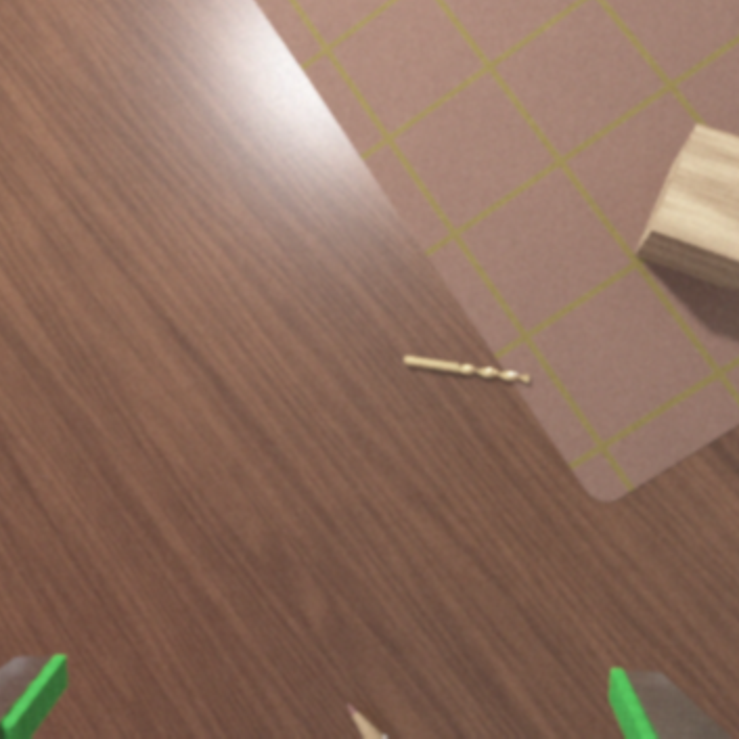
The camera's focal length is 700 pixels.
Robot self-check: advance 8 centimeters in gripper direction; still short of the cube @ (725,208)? Yes.
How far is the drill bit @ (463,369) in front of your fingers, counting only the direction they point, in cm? 18.7 centimeters.
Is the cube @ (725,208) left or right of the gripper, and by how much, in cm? 12.6 centimeters to the right.
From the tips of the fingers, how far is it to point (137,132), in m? 0.302 meters.
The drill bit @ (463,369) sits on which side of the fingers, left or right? Right.
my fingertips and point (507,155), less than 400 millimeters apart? Yes.
